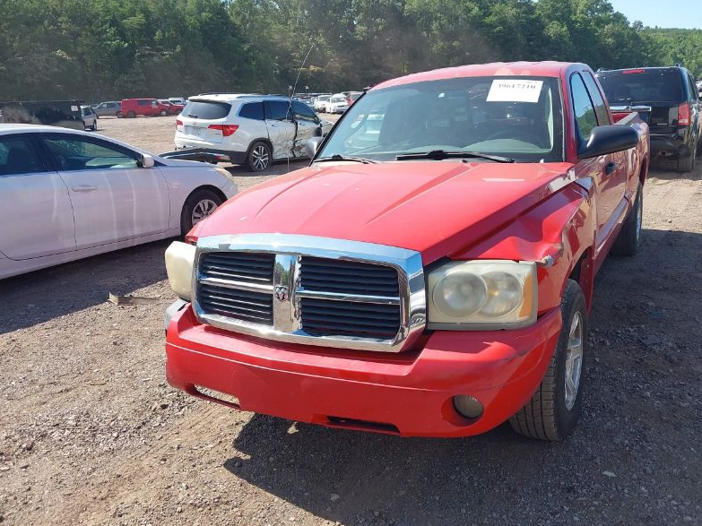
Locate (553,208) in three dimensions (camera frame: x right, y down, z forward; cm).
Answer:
(98, -26, 304)

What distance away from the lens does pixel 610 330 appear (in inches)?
181

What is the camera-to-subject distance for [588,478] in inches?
113

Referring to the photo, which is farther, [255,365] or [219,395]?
[219,395]

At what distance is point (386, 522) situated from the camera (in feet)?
8.77

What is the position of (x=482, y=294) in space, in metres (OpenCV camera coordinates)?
(0.52, 0.12, 2.51)

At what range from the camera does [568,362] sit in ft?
10.3

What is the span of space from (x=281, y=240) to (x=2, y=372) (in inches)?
109

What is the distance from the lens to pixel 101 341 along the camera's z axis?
4.79 m

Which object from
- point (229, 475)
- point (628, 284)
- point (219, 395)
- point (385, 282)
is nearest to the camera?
point (385, 282)

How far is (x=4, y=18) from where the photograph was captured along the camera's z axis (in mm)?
69074

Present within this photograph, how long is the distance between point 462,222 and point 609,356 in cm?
210

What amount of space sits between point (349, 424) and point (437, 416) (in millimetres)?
386

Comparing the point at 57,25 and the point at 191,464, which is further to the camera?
the point at 57,25

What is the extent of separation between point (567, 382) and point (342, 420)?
1.24m

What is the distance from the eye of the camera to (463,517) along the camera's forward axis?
267cm

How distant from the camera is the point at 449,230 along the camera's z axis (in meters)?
2.62

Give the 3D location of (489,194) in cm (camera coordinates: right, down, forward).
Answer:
(64, -31, 291)

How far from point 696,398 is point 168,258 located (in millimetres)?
3019

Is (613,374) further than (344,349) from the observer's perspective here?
Yes

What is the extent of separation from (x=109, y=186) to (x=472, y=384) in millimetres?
5408

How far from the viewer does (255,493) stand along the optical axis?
2898 millimetres

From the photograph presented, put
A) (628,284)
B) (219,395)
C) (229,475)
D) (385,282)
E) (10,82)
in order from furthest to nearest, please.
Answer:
(10,82)
(628,284)
(219,395)
(229,475)
(385,282)
